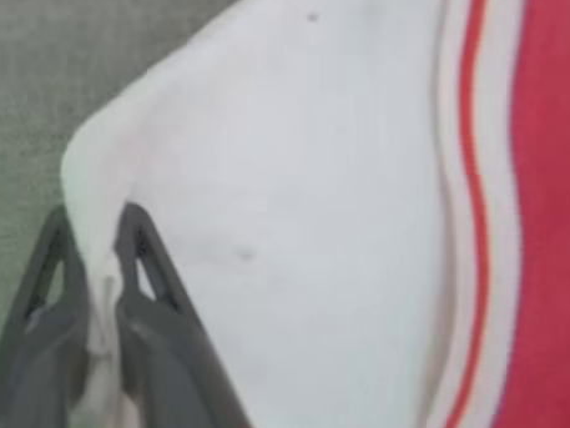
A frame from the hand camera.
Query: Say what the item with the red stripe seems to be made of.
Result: It seems to be made of woven fabric.
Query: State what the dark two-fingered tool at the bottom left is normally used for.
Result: gripping and holding things
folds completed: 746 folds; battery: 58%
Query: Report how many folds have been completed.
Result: 746 folds have been completed.
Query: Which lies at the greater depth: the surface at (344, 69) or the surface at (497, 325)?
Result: The surface at (497, 325)
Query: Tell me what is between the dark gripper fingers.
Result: a fold of the white fabric
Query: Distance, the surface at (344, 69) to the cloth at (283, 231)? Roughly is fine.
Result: 4 centimetres
